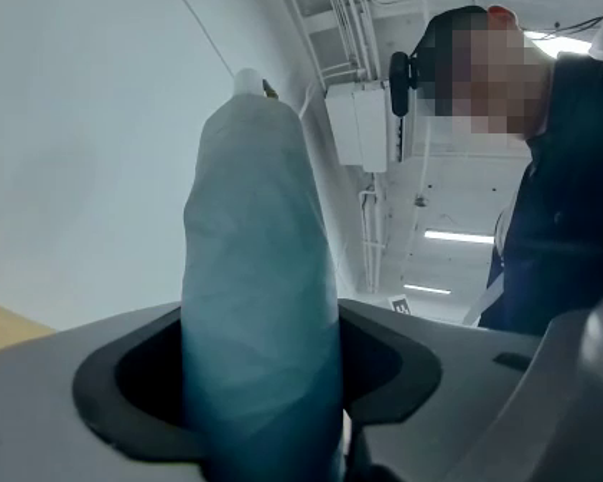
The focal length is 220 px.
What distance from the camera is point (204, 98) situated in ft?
2.65

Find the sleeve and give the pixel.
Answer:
[257,256]

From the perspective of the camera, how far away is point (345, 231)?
400.7 cm

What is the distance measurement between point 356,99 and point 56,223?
2101 mm

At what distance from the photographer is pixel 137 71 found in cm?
48.8

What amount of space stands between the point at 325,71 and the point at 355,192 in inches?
98.80

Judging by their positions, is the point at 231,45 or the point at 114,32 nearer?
the point at 114,32

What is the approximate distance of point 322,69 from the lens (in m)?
1.62

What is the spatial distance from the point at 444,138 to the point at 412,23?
5.366 ft

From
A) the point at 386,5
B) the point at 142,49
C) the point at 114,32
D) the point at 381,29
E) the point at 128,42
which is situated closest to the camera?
the point at 114,32

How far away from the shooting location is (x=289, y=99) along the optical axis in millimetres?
1496

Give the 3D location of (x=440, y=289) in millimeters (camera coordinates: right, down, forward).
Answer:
(4769, 1783, 7295)

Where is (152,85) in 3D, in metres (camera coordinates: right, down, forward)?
(-0.559, -0.586, 0.566)

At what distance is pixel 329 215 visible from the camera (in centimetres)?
298.3

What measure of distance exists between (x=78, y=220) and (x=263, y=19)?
163.7cm

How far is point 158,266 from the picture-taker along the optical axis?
807 mm

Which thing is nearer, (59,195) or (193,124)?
(59,195)

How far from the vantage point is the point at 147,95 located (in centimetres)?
56.2
